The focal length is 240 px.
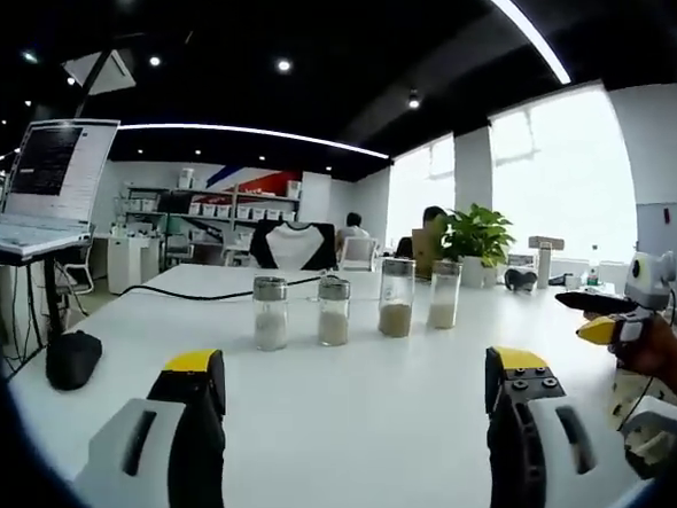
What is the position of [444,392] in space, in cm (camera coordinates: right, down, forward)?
(10.3, 14.0, 19.5)

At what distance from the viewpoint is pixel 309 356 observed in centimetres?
28.0

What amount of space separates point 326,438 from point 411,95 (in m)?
3.02

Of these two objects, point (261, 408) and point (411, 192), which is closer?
point (261, 408)

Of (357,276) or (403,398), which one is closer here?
(403,398)

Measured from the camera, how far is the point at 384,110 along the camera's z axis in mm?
2956

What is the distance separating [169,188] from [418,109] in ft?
16.14

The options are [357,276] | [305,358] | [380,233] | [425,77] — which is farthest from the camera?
[380,233]

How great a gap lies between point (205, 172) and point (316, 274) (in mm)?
4855

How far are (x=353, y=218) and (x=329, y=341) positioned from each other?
9.397ft

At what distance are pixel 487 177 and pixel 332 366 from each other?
296.6 cm

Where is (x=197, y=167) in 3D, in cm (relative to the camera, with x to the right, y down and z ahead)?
(-315.5, -185.7, 444.6)

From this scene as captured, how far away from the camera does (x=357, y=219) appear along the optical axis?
3121 millimetres

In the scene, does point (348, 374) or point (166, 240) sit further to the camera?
point (166, 240)

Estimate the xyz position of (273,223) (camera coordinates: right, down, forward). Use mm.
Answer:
(-365, -171, 1313)

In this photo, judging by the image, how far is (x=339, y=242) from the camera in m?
3.13

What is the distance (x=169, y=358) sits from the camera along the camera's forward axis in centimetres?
20.2

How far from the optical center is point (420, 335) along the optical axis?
0.36 meters

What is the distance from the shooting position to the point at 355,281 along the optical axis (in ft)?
3.05

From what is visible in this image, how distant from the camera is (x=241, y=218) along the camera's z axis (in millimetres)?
4653

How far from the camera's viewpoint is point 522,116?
5.990ft

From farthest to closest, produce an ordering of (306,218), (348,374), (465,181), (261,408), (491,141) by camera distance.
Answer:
(306,218), (465,181), (491,141), (348,374), (261,408)
